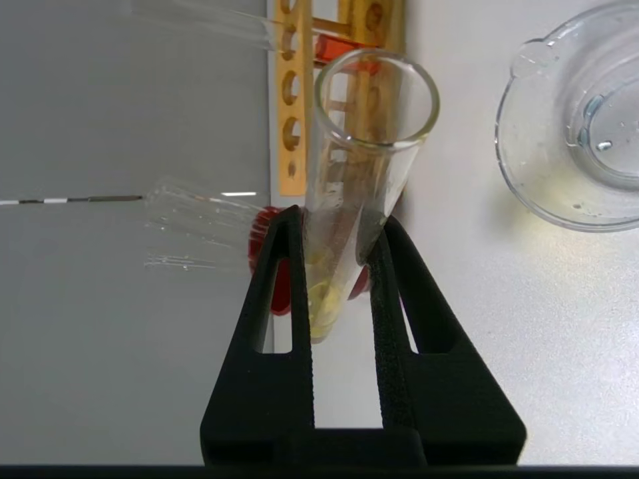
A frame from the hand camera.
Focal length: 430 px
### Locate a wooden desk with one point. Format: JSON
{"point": null}

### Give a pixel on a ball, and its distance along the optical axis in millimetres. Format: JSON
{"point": null, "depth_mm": null}

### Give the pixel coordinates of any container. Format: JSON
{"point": [610, 120]}

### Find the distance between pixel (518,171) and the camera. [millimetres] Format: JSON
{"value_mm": 246}

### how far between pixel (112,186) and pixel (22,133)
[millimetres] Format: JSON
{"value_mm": 89}

